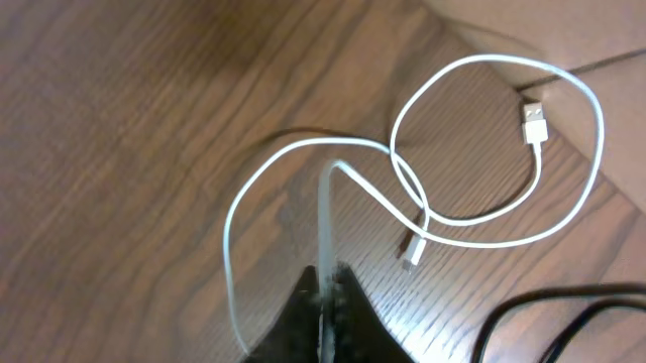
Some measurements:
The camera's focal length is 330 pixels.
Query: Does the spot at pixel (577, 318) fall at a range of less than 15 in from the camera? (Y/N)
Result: Y
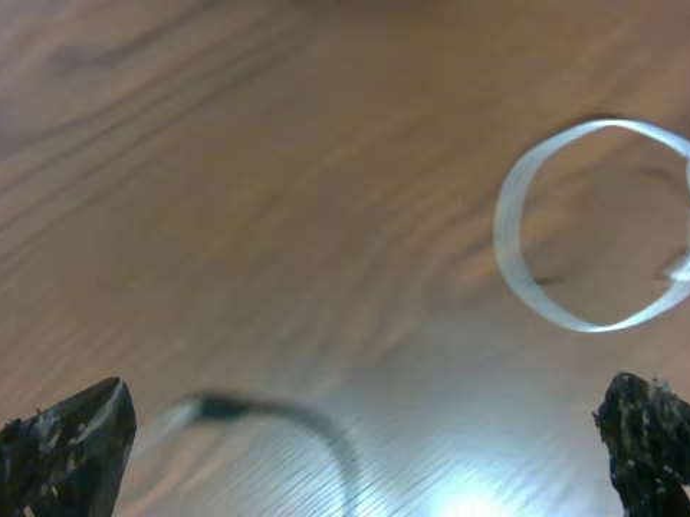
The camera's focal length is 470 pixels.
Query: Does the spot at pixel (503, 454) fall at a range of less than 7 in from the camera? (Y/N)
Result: N
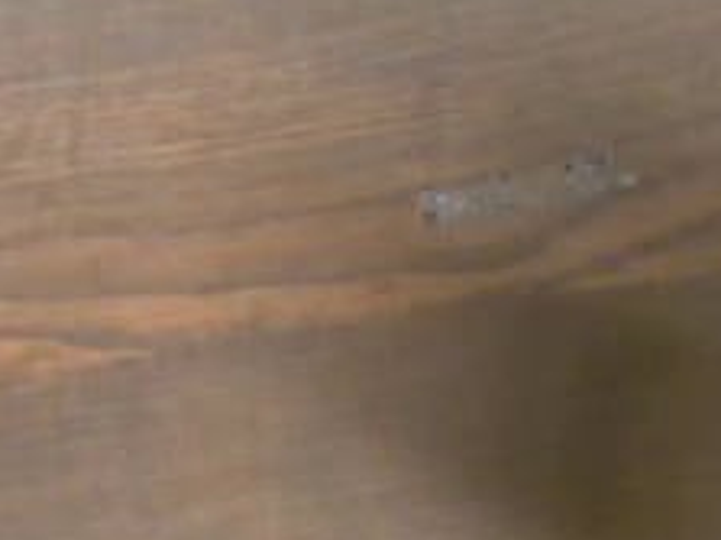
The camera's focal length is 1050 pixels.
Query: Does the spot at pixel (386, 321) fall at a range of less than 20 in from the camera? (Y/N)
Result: Y
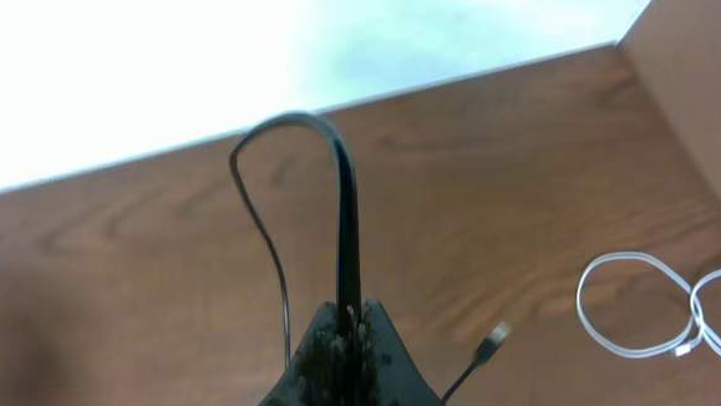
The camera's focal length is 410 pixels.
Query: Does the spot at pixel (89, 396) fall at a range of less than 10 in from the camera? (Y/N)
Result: N
